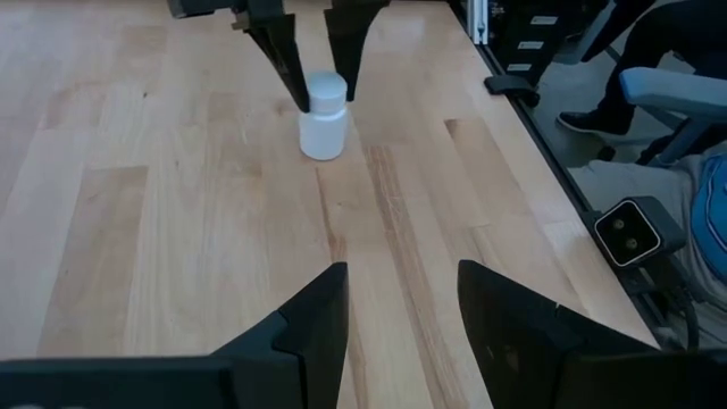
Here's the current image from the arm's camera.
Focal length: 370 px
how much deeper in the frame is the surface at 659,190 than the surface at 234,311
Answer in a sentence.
With the surface at 234,311 set to zero depth, the surface at 659,190 sits at 16.6 inches.
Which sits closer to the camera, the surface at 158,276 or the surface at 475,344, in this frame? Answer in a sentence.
Between the surface at 158,276 and the surface at 475,344, the one more in the foreground is the surface at 475,344.
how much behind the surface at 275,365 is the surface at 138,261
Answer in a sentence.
The distance from the camera to the surface at 138,261 exceeds that to the surface at 275,365 by 8.4 inches.
